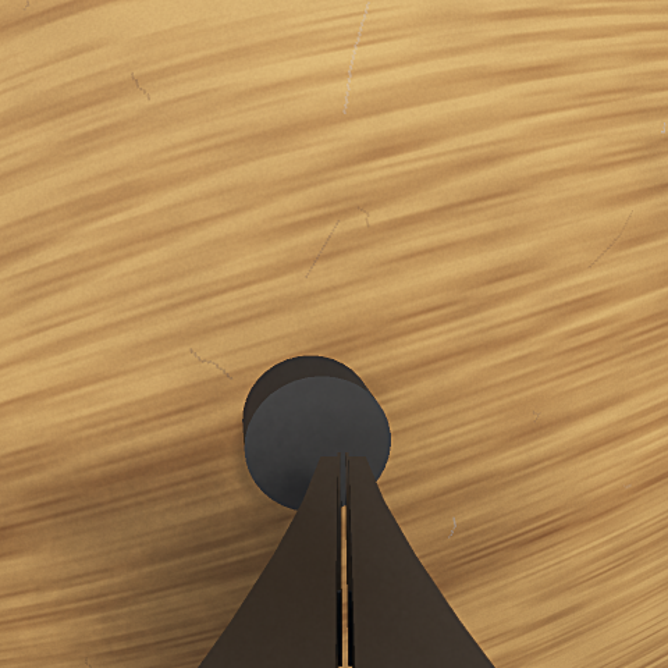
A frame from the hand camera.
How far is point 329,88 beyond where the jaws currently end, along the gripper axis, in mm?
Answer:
approximately 67 mm
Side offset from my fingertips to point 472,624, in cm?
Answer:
4.6 cm right
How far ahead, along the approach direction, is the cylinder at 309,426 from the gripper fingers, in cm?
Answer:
approximately 3.3 cm
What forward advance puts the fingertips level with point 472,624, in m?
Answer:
approximately 0.050 m
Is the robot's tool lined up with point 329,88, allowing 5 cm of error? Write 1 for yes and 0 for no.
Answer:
0
